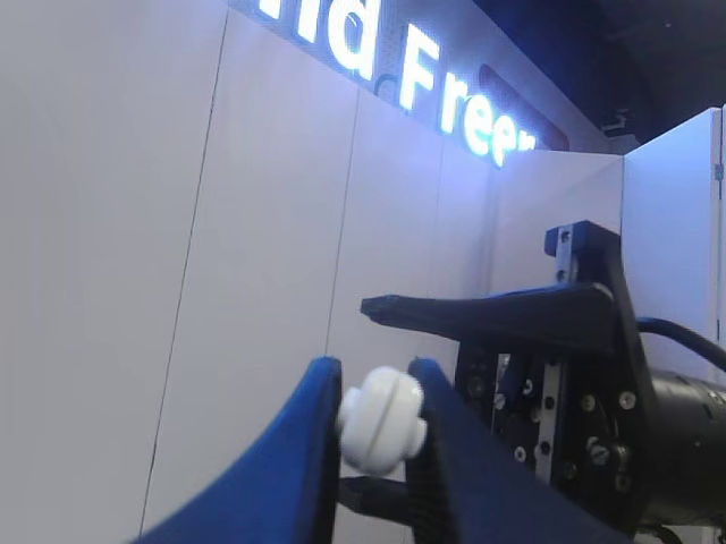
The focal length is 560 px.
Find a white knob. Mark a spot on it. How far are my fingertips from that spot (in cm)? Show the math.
Where the fingertips would meet: pixel (374, 400), depth ≈ 12.0 cm
White knob: pixel (381, 430), depth ≈ 8.6 cm
Forward = object depth − fingertip depth = 8.6 − 12.0 = -3.4 cm
Right of the fingertips ≈ 0.0 cm
Down from the fingertips ≈ -0.5 cm
Distance = √(forward² + right² + down²) = √((-3.4)² + 0.0² + (-0.5)²) = 3.4 cm
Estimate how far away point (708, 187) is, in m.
1.535
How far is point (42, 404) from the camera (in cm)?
92.6
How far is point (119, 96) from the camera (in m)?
1.063
